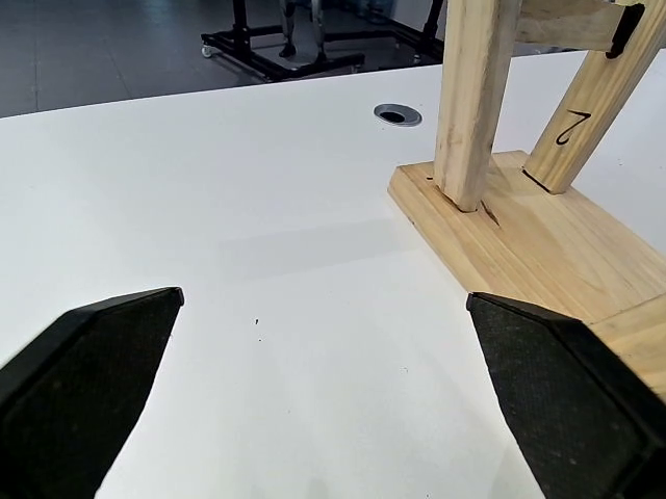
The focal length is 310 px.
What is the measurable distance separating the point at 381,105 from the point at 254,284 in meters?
0.32

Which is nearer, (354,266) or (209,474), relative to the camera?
(209,474)

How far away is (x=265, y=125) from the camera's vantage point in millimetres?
346

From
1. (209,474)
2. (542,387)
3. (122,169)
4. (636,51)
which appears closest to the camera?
(542,387)

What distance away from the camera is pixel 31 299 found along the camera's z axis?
0.18m

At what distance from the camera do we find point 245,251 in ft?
0.75

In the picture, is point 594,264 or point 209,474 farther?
point 594,264

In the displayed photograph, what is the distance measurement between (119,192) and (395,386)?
0.25m

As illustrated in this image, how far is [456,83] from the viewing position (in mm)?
201

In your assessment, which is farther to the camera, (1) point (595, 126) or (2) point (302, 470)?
(1) point (595, 126)

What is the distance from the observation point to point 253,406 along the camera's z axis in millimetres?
159

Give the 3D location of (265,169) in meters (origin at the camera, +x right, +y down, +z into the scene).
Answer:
(-0.062, -0.095, 0.294)

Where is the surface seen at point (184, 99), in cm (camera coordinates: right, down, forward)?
(-16.9, -19.8, 36.3)

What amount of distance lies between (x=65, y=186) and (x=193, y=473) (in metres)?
0.25

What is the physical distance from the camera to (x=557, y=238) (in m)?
0.23

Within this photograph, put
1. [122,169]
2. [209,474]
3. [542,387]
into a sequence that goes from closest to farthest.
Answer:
[542,387] < [209,474] < [122,169]

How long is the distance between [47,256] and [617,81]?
406 millimetres

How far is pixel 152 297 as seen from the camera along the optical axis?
3.31 inches

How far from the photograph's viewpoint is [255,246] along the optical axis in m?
0.23

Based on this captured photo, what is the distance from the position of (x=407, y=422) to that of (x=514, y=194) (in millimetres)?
208

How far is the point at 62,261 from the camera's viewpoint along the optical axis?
20.5cm

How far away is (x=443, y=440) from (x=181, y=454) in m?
0.12

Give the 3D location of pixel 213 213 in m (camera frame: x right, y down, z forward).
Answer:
(-0.094, -0.046, 0.249)
